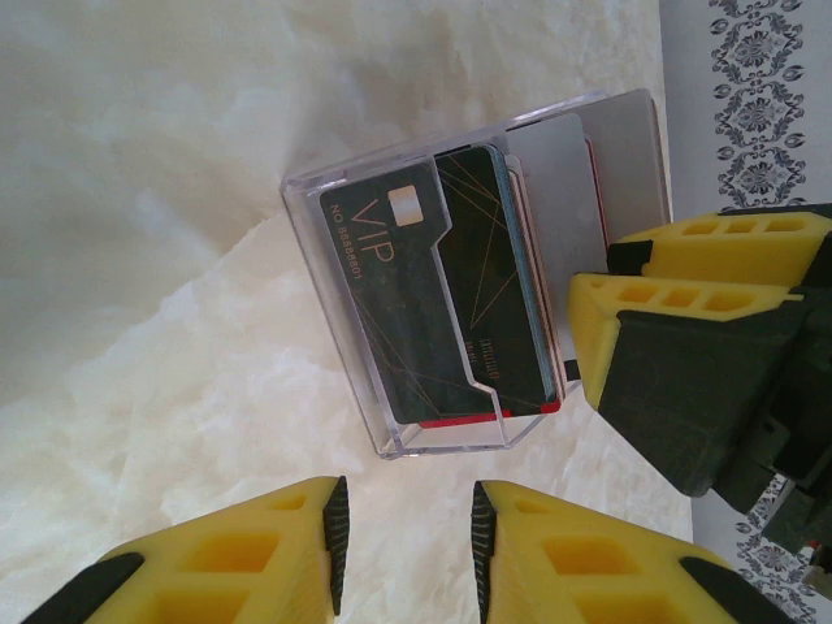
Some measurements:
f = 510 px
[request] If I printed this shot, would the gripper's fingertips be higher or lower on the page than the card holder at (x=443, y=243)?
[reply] lower
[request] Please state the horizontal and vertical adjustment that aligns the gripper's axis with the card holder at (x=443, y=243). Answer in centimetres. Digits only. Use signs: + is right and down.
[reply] 1.0, -2.4
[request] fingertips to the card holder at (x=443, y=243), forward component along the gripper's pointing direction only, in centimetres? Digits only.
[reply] 7.9
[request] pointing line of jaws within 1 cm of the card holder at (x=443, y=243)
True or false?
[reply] false
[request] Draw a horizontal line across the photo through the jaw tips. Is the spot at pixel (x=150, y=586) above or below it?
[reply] below
